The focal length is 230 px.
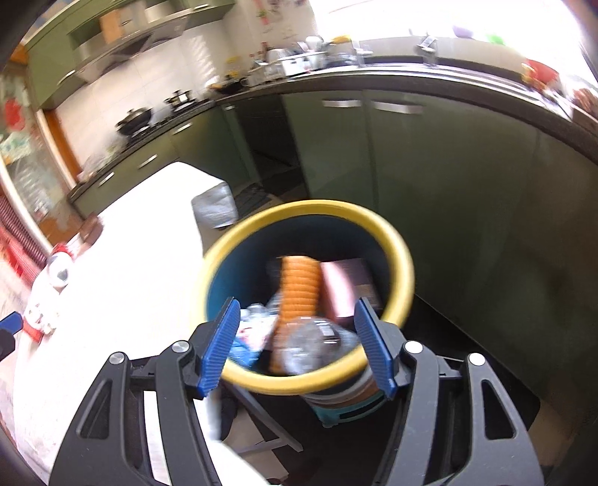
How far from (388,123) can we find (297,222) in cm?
35.6

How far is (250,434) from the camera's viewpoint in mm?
605

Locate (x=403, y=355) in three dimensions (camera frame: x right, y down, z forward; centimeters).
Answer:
(3.9, 4.0, 7.1)

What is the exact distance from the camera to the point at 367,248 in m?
0.26

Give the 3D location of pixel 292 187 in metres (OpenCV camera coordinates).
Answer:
(-0.018, -0.297, 1.153)

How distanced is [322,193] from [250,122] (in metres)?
0.58

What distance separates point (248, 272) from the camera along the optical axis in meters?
0.31

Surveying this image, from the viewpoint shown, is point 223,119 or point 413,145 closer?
point 413,145

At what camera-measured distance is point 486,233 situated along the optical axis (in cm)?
37.2

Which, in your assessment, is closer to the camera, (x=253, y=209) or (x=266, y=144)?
(x=266, y=144)

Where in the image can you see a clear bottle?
[314, 344]

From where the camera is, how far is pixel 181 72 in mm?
1371

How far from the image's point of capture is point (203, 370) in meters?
0.07

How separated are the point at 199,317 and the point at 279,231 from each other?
0.16m

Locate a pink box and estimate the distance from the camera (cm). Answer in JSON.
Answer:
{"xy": [344, 284], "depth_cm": 26.6}

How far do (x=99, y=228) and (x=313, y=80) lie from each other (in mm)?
664

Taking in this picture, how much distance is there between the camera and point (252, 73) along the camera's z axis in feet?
3.83

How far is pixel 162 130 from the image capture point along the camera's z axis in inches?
47.40

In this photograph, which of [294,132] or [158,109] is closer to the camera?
[294,132]
